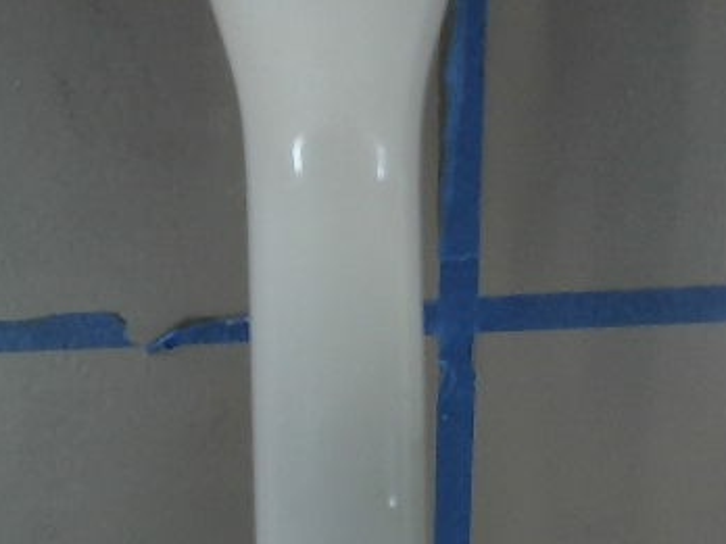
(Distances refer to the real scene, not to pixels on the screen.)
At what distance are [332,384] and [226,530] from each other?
149 mm

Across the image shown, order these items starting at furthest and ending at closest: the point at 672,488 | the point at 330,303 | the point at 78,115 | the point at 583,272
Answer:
the point at 672,488 > the point at 583,272 > the point at 78,115 > the point at 330,303

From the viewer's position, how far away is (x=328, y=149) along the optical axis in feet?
0.42

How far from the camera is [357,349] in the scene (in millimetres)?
127

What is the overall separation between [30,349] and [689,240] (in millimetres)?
164

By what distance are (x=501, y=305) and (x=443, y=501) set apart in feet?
0.19

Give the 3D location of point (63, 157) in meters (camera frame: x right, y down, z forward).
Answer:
(-0.070, -0.027, 0.222)

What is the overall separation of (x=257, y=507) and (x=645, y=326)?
0.481ft

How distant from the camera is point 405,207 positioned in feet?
0.43

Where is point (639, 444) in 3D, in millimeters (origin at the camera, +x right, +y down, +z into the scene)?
(72, 45, 261)

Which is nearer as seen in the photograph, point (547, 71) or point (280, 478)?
point (280, 478)

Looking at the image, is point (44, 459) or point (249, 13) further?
point (44, 459)

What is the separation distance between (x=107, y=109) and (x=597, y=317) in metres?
0.13

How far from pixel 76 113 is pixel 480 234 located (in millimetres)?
100

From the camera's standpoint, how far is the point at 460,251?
237 mm

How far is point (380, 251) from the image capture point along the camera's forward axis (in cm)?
12.8

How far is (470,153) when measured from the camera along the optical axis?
0.753ft

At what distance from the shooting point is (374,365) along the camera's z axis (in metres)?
0.13

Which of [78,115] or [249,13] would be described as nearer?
[249,13]

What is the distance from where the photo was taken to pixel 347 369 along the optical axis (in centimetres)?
12.7

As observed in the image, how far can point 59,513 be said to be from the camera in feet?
0.83

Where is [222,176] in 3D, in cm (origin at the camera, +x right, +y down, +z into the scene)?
(-3.3, -2.3, 22.7)

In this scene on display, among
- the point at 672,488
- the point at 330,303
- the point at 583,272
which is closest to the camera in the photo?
the point at 330,303
